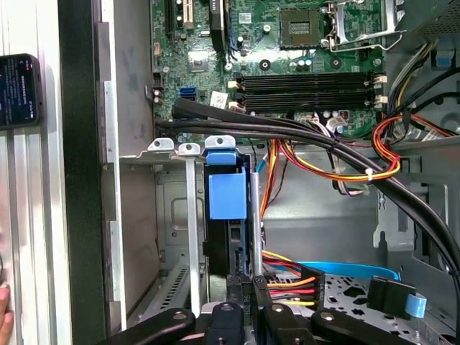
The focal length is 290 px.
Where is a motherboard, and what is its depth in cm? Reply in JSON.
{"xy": [249, 57], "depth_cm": 30.0}
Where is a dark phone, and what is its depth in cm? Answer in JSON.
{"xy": [21, 102], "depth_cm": 31.0}
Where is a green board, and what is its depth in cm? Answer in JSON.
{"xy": [251, 14], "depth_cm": 30.0}
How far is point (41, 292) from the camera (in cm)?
32.8
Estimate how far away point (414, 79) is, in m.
0.30
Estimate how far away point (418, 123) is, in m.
0.27
